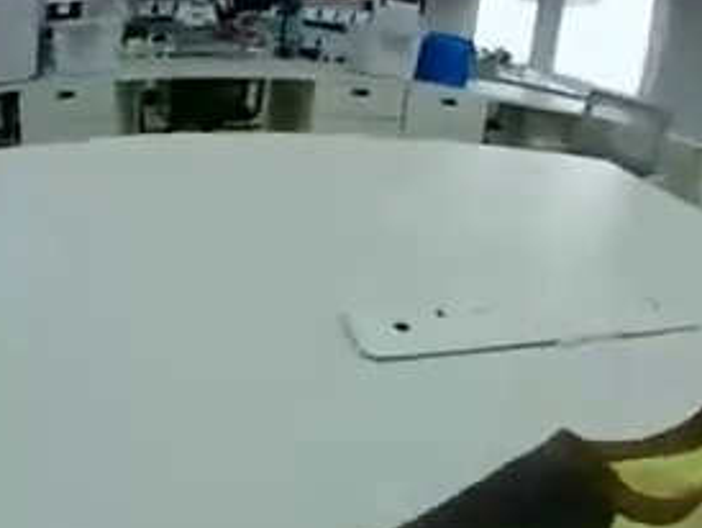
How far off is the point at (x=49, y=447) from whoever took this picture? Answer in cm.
Somewhere near 20.0 cm.

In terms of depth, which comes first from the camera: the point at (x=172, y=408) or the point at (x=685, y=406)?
The point at (x=172, y=408), by the look of it.

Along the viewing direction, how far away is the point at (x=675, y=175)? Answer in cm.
Maybe 320.4 cm.

